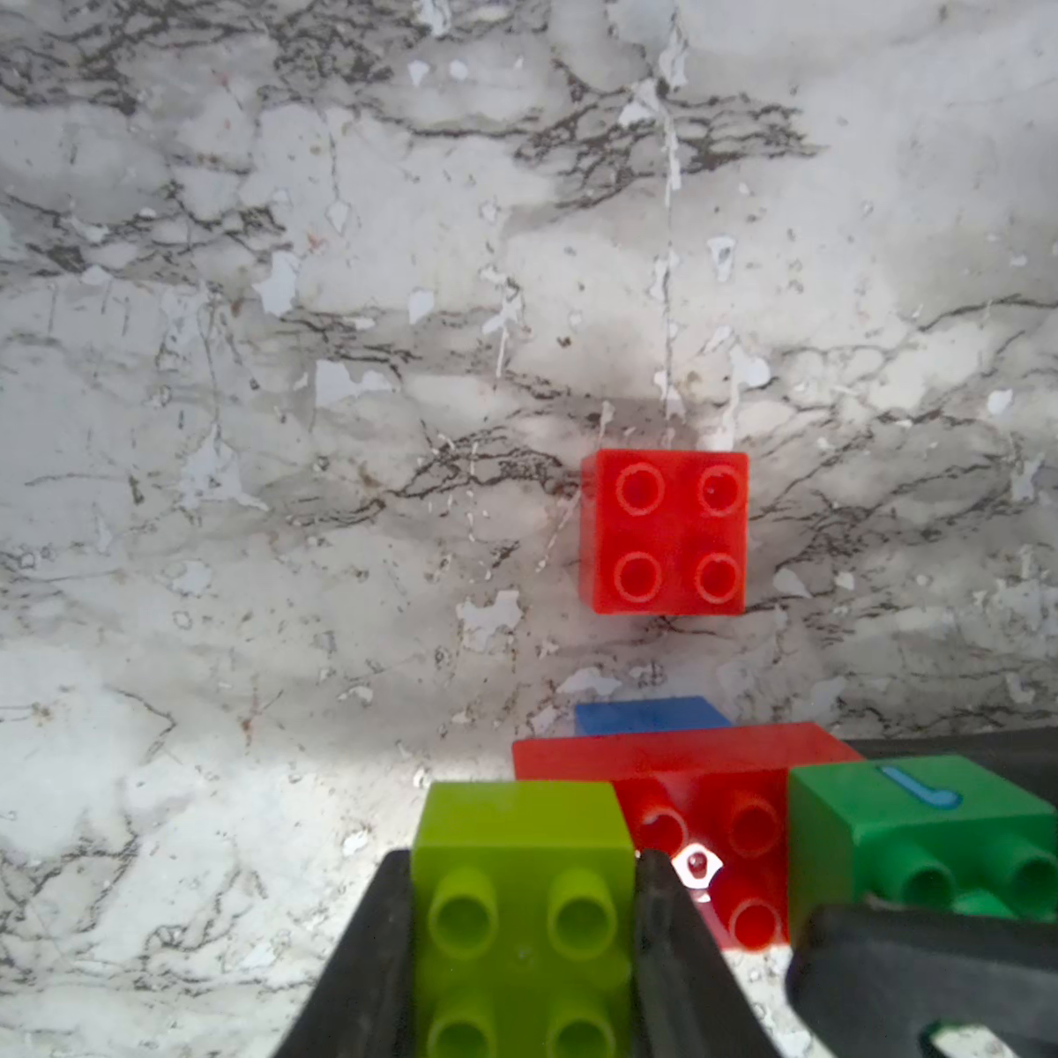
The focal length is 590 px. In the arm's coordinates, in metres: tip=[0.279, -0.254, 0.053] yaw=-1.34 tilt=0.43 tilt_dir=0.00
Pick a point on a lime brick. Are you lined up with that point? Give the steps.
Lime brick: at (520, 914)
Spot straight below the gripper: (513, 875)
Gap right in the image ≈ -0.001 m
Gap up in the image ≈ 0.005 m (measured in the arm's xy plane; from this camera angle, the point appears below the landing spot)
Image right, in the arm's axes = (cos(yaw), sin(yaw)) = (cos(-1.34), sin(-1.34)) = (0.229, -0.973)
Image up, in the arm's axes = (-sin(yaw), cos(yaw)) = (0.973, 0.229)
Move = gap right · image right + gap up · image up = -0.001 · (0.229, -0.973) + 0.005 · (0.973, 0.229) = (0.005, 0.002) m
New position = tip + move = (0.279, -0.254) + (0.005, 0.002) = (0.284, -0.252) m
Length of the move = √(0.005² + 0.002²) = 0.005 m
Lined up (within 0.02 m)? 0.005 < 0.02, so yes
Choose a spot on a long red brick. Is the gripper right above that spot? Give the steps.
Long red brick: at (683, 764)
Spot straight below the gripper: (513, 875)
Gap right in the image ≈ 0.031 m
Gap up in the image ≈ 0.012 m
Image right, in the arm's axes = (cos(yaw), sin(yaw)) = (cos(-1.34), sin(-1.34)) = (0.229, -0.973)
Image up, in the arm's axes = (-sin(yaw), cos(yaw)) = (0.973, 0.229)
Move = gap right · image right + gap up · image up = 0.031 · (0.229, -0.973) + 0.012 · (0.973, 0.229) = (0.019, -0.027) m
New position = tip + move = (0.279, -0.254) + (0.019, -0.027) = (0.298, -0.281) m
Length of the move = √(0.019² + (-0.027)²) = 0.033 m
Lined up (within 0.02 m)? 0.033 ≥ 0.02, so no
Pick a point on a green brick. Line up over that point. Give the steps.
Green brick: at (921, 844)
Spot straight below the gripper: (513, 875)
Gap right in the image ≈ 0.054 m
Gap up in the image ≈ 0.012 m
Image right, in the arm's axes = (cos(yaw), sin(yaw)) = (cos(-1.34), sin(-1.34)) = (0.229, -0.973)
Image up, in the arm's axes = (-sin(yaw), cos(yaw)) = (0.973, 0.229)
Move = gap right · image right + gap up · image up = 0.054 · (0.229, -0.973) + 0.012 · (0.973, 0.229) = (0.024, -0.050) m
New position = tip + move = (0.279, -0.254) + (0.024, -0.050) = (0.303, -0.304) m
Length of the move = √(0.024² + (-0.050)²) = 0.055 m
Lined up before the move (within 0.02 m)? 0.055 ≥ 0.02, so no
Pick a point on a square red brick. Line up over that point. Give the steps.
Square red brick: at (666, 531)
Spot straight below the gripper: (513, 875)
Gap right in the image ≈ 0.032 m
Gap up in the image ≈ 0.051 m
Image right, in the arm's axes = (cos(yaw), sin(yaw)) = (cos(-1.34), sin(-1.34)) = (0.229, -0.973)
Image up, in the arm's axes = (-sin(yaw), cos(yaw)) = (0.973, 0.229)
Move = gap right · image right + gap up · image up = 0.032 · (0.229, -0.973) + 0.051 · (0.973, 0.229) = (0.057, -0.019) m
New position = tip + move = (0.279, -0.254) + (0.057, -0.019) = (0.336, -0.273) m
Length of the move = √(0.057² + (-0.019)²) = 0.060 m
Lined up before the move (within 0.02 m)? 0.060 ≥ 0.02, so no
